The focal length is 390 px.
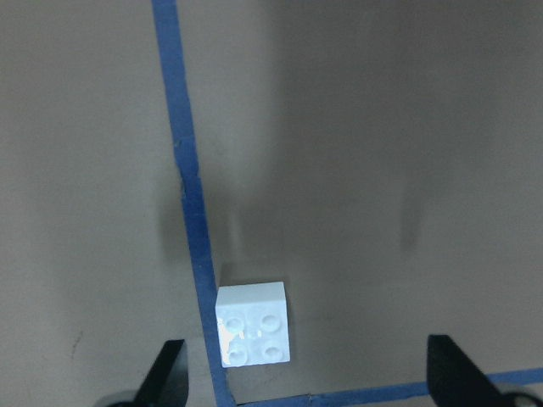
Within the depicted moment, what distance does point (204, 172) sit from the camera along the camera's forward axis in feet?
0.60

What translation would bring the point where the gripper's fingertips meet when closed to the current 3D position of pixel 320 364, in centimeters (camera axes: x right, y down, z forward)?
(1.2, 2.7, 4.9)

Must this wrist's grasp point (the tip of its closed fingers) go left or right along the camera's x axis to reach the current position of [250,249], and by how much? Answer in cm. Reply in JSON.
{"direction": "left", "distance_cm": 2.4}

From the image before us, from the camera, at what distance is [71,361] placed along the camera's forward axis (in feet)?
0.66

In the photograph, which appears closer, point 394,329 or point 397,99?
point 397,99

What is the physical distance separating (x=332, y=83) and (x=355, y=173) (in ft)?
0.14

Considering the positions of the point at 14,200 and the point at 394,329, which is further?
the point at 394,329

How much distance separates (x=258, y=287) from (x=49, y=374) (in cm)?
11.9

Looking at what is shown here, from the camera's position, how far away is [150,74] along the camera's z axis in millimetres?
170

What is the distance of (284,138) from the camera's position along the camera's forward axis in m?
0.18

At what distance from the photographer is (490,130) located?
182 mm

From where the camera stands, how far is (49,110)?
0.565 feet

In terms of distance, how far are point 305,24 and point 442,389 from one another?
0.15 m

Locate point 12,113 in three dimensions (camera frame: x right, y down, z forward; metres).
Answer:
(-0.114, -0.040, 0.172)

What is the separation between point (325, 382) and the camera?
0.697ft

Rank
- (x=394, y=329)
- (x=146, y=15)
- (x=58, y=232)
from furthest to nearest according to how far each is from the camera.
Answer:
1. (x=394, y=329)
2. (x=58, y=232)
3. (x=146, y=15)

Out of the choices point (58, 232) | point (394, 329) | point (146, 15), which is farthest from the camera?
point (394, 329)

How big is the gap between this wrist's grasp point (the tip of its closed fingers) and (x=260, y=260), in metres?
0.05

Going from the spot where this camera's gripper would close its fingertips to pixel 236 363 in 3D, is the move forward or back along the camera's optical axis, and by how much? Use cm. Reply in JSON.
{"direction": "forward", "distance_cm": 2.1}

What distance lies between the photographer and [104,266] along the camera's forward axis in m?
0.19

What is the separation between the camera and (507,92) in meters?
0.18

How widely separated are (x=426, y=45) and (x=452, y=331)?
0.14m

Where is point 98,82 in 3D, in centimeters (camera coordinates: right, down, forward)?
(-7.6, -5.3, 17.0)

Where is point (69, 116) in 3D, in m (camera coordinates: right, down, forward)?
(-0.090, -0.039, 0.173)

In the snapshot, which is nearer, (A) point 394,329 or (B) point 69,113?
(B) point 69,113

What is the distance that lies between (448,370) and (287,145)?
109 mm

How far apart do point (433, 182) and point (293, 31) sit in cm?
9.5
